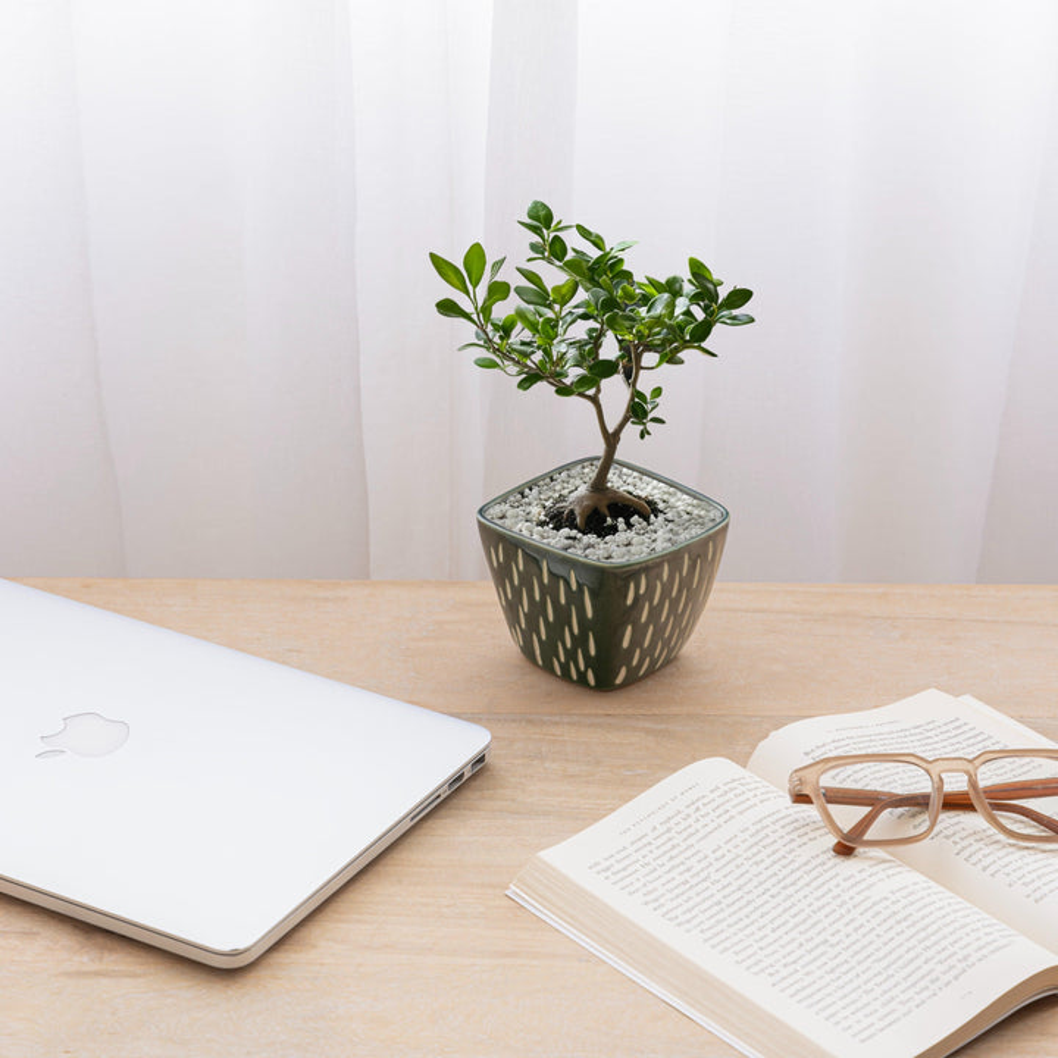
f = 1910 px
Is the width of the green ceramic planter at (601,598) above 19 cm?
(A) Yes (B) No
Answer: B
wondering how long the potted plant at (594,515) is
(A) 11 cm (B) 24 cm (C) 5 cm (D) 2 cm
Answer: B
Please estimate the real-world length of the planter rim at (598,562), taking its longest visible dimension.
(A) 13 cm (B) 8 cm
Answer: A
